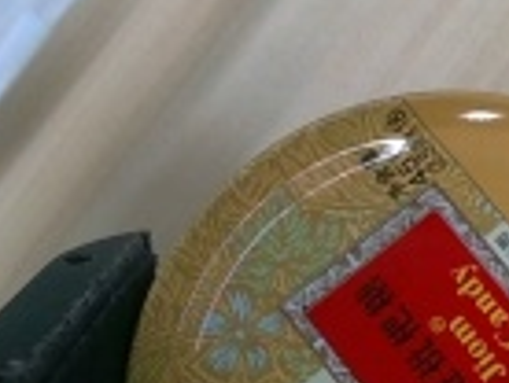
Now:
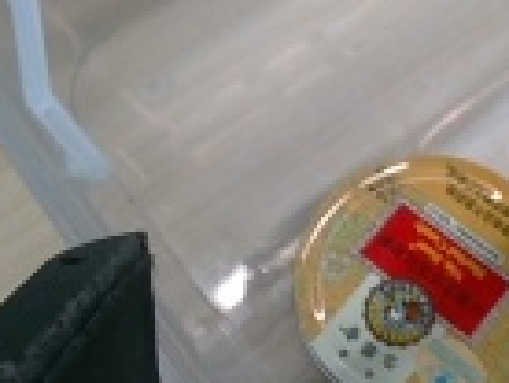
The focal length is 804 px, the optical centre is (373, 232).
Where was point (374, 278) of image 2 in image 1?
moved
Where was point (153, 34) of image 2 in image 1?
out of view
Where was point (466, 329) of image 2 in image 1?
moved
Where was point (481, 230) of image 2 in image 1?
moved
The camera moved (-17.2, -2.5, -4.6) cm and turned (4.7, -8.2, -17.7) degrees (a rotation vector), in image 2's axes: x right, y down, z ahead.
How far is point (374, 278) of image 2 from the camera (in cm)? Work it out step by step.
Same point in image 1: it moved, so can't triangulate
Estimated depth ≈ 21.1 cm
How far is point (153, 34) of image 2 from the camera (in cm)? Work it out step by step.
Same point in image 1: out of view, so can't triangulate
Estimated depth ≈ 26.5 cm
